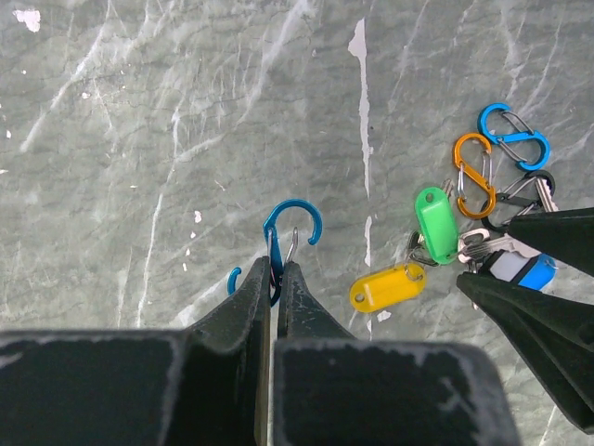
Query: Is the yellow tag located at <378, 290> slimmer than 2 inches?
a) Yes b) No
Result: a) Yes
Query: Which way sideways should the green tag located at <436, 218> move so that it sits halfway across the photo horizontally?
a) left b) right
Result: a) left
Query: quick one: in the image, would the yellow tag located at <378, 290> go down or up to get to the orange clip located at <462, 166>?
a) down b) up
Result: b) up
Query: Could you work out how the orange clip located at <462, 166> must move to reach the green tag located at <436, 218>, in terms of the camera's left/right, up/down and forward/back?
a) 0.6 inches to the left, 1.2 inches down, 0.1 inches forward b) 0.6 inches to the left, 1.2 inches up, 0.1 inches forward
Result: a) 0.6 inches to the left, 1.2 inches down, 0.1 inches forward
